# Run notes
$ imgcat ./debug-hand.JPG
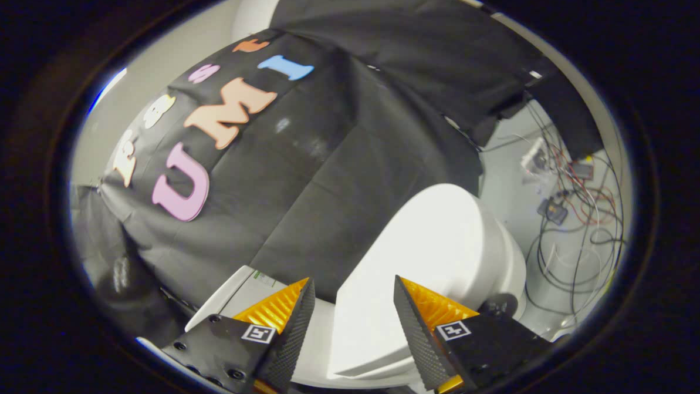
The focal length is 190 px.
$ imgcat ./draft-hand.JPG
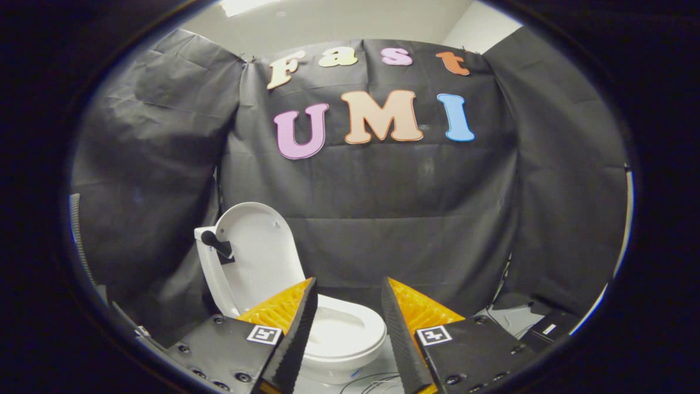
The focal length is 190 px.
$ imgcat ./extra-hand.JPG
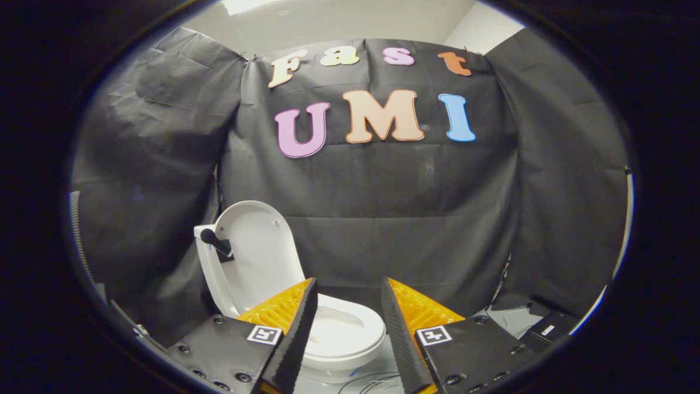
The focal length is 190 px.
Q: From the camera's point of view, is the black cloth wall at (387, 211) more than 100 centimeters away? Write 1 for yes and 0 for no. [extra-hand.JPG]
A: 0
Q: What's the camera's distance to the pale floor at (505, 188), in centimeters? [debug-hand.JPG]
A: 56.9 centimeters
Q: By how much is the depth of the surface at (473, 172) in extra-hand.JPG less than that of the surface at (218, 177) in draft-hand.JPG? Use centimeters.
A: 11.4 centimeters
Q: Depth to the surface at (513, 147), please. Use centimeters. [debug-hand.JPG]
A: 61.1 centimeters
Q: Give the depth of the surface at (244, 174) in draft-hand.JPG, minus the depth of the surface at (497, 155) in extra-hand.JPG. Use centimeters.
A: 17.3 centimeters
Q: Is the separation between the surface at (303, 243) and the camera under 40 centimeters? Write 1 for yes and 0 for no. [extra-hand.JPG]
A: 0
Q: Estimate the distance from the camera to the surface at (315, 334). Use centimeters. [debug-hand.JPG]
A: 30.1 centimeters
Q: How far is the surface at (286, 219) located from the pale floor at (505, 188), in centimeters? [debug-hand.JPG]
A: 84.0 centimeters
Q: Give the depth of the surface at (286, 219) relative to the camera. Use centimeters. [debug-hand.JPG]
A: 63.7 centimeters
